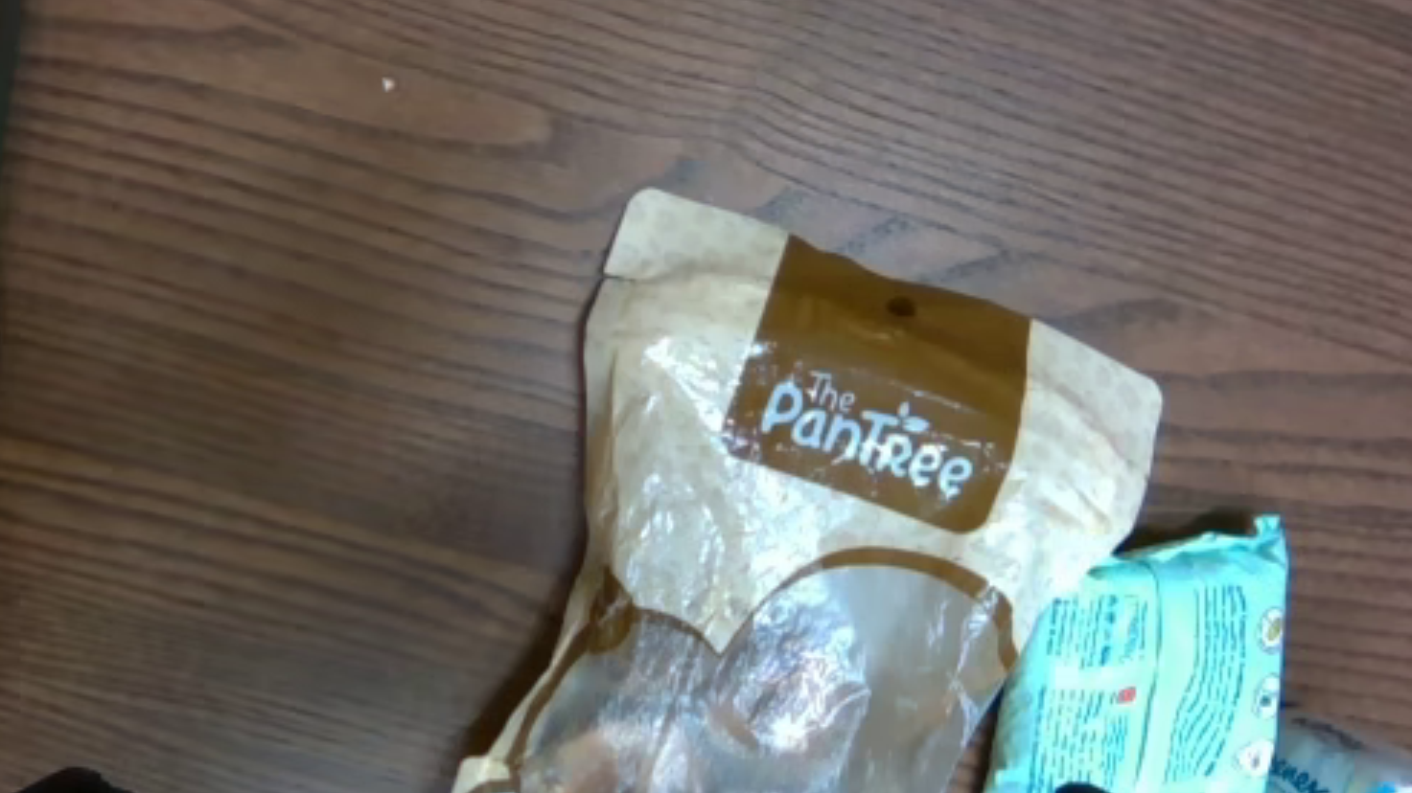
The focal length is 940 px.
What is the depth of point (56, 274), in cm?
24.9
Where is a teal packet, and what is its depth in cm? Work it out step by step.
Pixel: (1143, 685)
Edge pixels: (1003, 712), (1272, 739)
Span in pixels = sqrt((1272 - 1003)^2 + (739 - 712)^2) = 270 px
Actual span: about 7.6 cm
Distance from the camera = focal length * actual span / span in pixels = 940 * 7.6 / 270 = 26.5 cm
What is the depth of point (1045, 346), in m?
0.244
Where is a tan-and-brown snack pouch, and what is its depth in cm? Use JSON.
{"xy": [869, 452], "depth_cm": 23.2}
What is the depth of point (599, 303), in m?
0.250
